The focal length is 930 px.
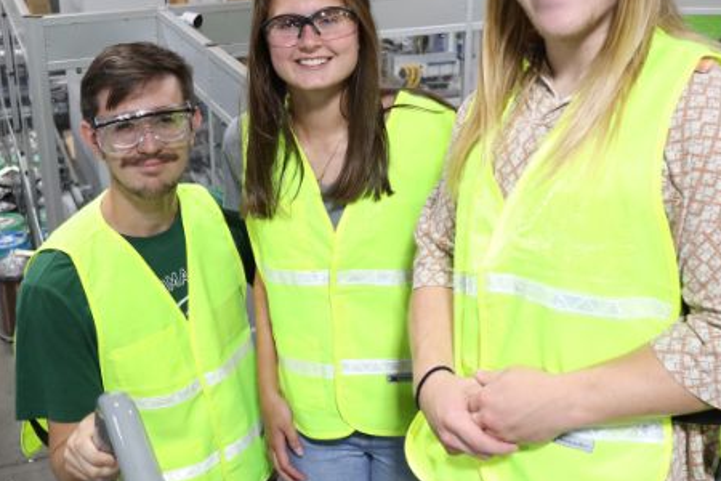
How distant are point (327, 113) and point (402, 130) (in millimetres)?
144

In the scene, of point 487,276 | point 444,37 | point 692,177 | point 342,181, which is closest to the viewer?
point 692,177

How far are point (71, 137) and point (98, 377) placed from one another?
135 inches

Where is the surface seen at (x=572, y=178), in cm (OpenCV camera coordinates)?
(25, -7, 110)

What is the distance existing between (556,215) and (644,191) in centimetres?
11

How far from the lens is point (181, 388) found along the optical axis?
173 cm

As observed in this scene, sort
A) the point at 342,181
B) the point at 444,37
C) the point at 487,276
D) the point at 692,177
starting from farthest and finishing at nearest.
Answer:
the point at 444,37 > the point at 342,181 > the point at 487,276 > the point at 692,177

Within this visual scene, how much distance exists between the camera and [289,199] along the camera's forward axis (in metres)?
1.67

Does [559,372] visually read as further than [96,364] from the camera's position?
No

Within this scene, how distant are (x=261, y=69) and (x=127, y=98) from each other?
25cm

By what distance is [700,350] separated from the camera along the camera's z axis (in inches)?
41.4

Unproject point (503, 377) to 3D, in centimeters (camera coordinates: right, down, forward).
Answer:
(18, 17, 117)

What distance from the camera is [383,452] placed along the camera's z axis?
1.74 metres

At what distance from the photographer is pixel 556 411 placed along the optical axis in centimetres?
113

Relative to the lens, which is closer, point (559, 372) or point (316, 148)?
point (559, 372)

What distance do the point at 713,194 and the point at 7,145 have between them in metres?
6.44

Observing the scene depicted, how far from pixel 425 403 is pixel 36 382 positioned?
0.71 m

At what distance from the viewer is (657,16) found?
113 centimetres

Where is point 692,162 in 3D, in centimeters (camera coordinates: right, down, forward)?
(37, -9, 102)

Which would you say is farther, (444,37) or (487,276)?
(444,37)

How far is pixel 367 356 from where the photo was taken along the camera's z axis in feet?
5.53

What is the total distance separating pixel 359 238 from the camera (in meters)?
1.64

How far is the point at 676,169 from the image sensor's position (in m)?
1.04
